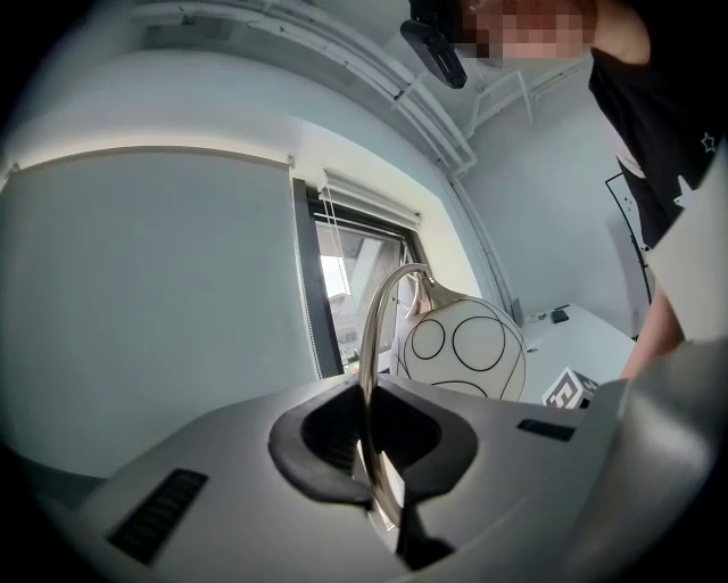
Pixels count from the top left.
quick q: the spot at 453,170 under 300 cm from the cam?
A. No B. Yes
B.
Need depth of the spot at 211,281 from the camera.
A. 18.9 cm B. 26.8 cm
B.
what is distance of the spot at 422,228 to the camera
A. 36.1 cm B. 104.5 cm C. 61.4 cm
B.
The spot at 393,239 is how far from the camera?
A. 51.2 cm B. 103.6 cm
B.
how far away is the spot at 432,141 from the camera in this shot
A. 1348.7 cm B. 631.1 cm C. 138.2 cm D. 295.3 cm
C.
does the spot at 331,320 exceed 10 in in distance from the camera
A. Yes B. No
A.
